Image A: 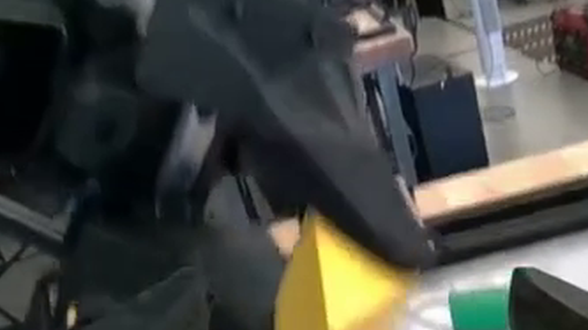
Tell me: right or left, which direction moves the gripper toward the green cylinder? right
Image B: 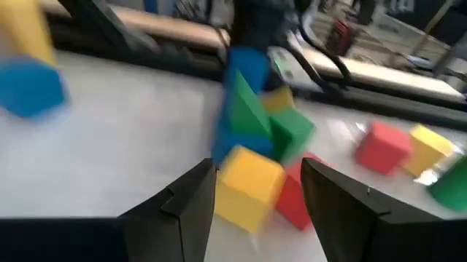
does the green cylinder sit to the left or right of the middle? right
